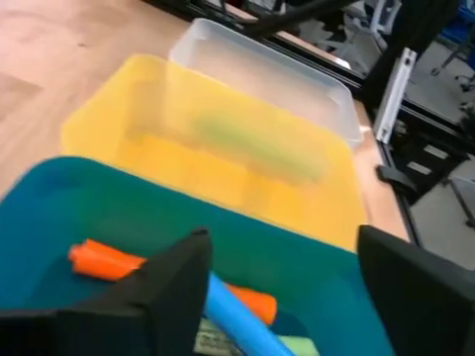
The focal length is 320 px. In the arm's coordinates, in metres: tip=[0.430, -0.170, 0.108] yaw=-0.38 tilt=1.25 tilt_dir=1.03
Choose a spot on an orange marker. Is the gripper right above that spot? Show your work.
Orange marker: pixel (106, 261)
Going straight down, the gripper lands at: (184, 354)
Offset right in the picture ≈ -0.055 m
Offset up in the picture ≈ 0.033 m
Picture right, in the arm's axes = (cos(yaw), sin(yaw)) = (cos(-0.38), sin(-0.38)) = (0.929, -0.371)
Picture up, in the arm's axes = (-sin(yaw), cos(yaw)) = (0.371, 0.929)
Move = offset right × picture right + offset up × picture up = -0.055 × (0.929, -0.371) + 0.033 × (0.371, 0.929) = (-0.039, 0.051) m
Goal = tip + move = (0.430, -0.170) + (-0.039, 0.051) = (0.391, -0.119) m
Distance to move = √((-0.039)² + 0.051²) = 0.064 m
Lined up (within 0.02 m)? 0.064 ≥ 0.02, so no
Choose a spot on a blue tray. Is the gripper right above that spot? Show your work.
Blue tray: pixel (21, 227)
Going straight down, the gripper lands at: (184, 354)
Offset right in the picture ≈ -0.096 m
Offset up in the picture ≈ 0.031 m
Picture right, in the arm's axes = (cos(yaw), sin(yaw)) = (cos(-0.38), sin(-0.38)) = (0.929, -0.371)
Picture up, in the arm's axes = (-sin(yaw), cos(yaw)) = (0.371, 0.929)
Move = offset right × picture right + offset up × picture up = -0.096 × (0.929, -0.371) + 0.031 × (0.371, 0.929) = (-0.078, 0.064) m
Goal = tip + move = (0.430, -0.170) + (-0.078, 0.064) = (0.352, -0.106) m
Distance to move = √((-0.078)² + 0.064²) = 0.101 m
Lined up (within 0.02 m)? 0.101 ≥ 0.02, so no
